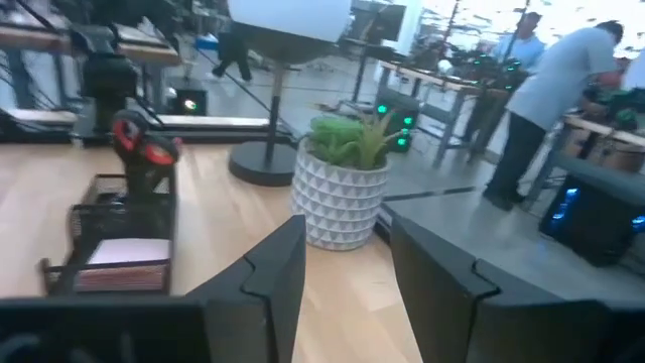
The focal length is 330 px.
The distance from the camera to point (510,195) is 2806 millimeters.
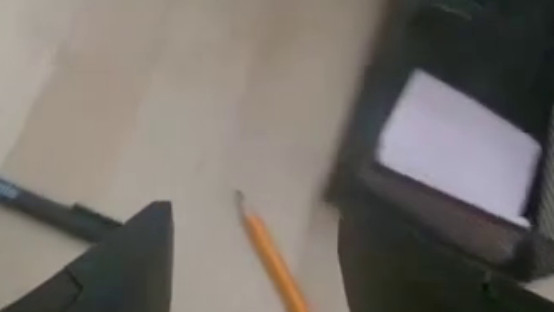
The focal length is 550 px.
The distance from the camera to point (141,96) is 265 millimeters.
